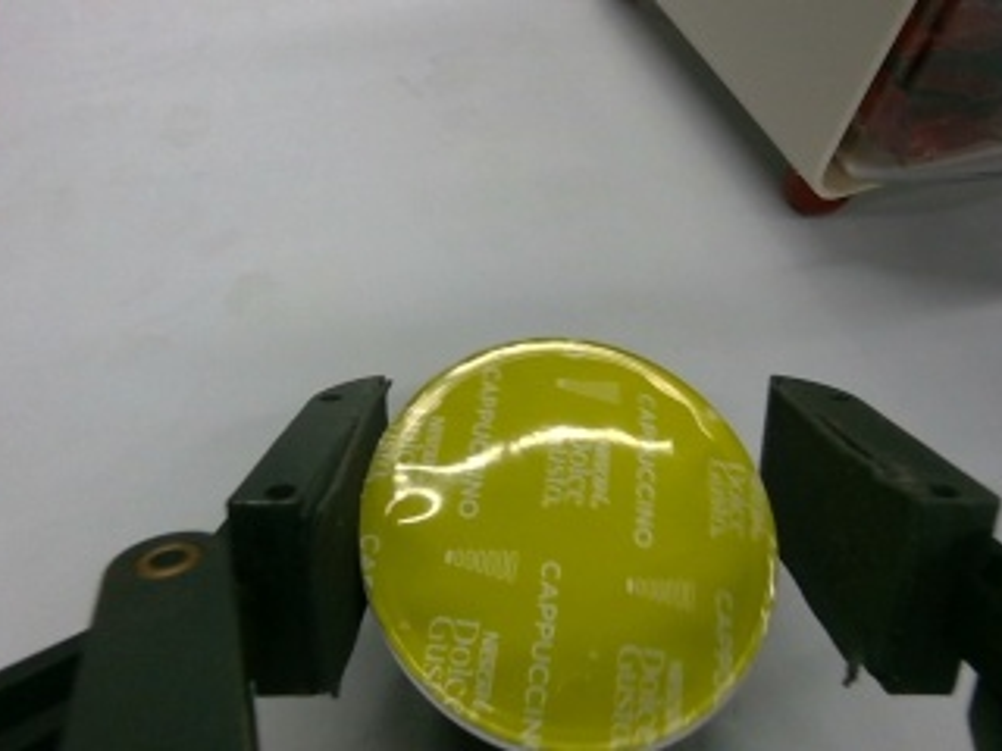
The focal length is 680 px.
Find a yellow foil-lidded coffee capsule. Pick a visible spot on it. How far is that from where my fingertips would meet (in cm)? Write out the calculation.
Where the fingertips would meet: at (581, 421), depth ≈ 11.4 cm
Yellow foil-lidded coffee capsule: at (571, 533), depth ≈ 8.0 cm
Forward = object depth − fingertip depth = 8.0 − 11.4 = -3.4 cm
Right of the fingertips ≈ -0.4 cm
Down from the fingertips ≈ 1.1 cm
Total distance = √(forward² + right² + down²) = √((-3.4)² + (-0.4)² + 1.1²) = 3.6 cm
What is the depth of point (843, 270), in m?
0.17
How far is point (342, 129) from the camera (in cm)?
18.7
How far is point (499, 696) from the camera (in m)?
0.07
